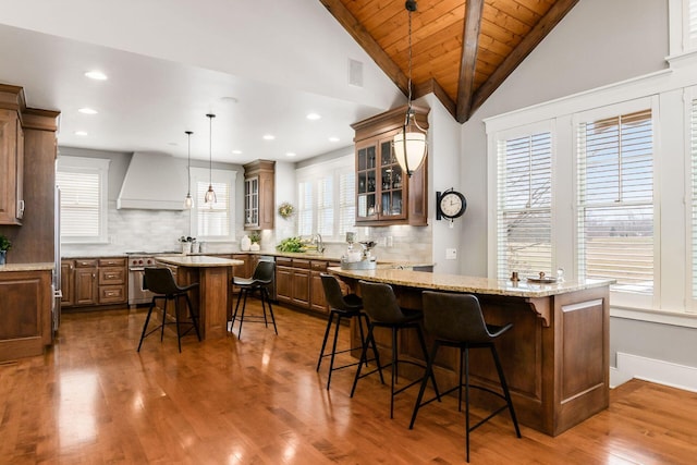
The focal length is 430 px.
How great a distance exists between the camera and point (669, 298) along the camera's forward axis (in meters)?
3.46

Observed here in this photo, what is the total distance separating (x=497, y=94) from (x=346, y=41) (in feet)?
5.94

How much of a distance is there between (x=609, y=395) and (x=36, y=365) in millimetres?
4951

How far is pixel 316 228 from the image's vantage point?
805 cm

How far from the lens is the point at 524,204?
460 centimetres

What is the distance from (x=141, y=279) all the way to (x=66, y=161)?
7.81 feet

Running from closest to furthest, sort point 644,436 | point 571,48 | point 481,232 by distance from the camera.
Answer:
point 644,436 < point 571,48 < point 481,232

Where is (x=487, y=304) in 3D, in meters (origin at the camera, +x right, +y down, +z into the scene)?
(0.97, 0.50, 2.97)

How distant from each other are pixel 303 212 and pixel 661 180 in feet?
20.0

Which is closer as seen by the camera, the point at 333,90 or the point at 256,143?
the point at 333,90

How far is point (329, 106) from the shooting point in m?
5.00

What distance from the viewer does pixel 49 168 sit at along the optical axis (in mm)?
5164

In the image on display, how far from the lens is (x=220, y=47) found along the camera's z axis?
4023 millimetres

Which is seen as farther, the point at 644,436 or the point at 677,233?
the point at 677,233

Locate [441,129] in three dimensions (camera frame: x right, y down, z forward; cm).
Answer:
(111, -123, 510)

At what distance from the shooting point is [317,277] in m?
6.32

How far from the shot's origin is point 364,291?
309cm

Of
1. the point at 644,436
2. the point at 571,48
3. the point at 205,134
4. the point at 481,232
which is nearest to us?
the point at 644,436

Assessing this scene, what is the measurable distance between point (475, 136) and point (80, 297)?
638cm

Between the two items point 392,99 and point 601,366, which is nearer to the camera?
point 601,366

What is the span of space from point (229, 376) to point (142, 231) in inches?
205

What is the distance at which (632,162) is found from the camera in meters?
3.71

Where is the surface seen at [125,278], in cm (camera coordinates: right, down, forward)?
(-371, 76, 712)
